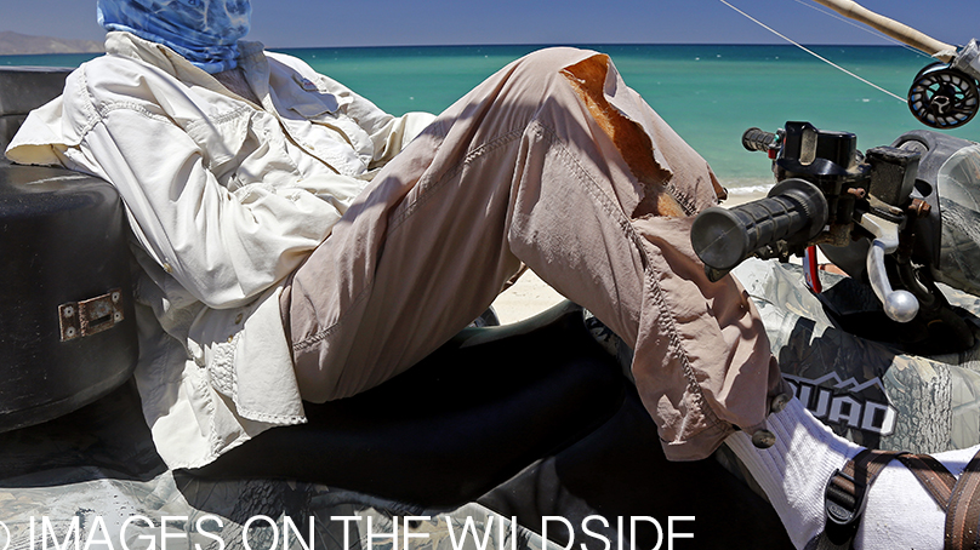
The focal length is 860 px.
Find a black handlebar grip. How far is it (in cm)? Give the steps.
Pixel: (759, 224)
Opposite edges: (693, 248), (825, 199)
Size in the image = √((825 - 693)² + (248 - 199)²) = 141 px
Actual size ≈ 9.2 cm
Depth = focal length · actual size / size in the image = 860 · 9.2 / 141 = 56.1 cm
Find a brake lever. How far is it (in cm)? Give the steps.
Pixel: (878, 269)
Opposite edges: (871, 213), (901, 322)
Size in the image = √((901 - 871)² + (322 - 213)²) = 113 px
Actual size ≈ 9.5 cm
Depth = focal length · actual size / size in the image = 860 · 9.5 / 113 = 72.3 cm
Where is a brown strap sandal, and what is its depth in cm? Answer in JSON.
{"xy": [961, 526], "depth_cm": 65.0}
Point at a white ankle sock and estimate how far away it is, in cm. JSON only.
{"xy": [899, 488], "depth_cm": 67.8}
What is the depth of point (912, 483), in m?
0.68
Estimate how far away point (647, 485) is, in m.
0.80
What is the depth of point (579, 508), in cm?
79.0
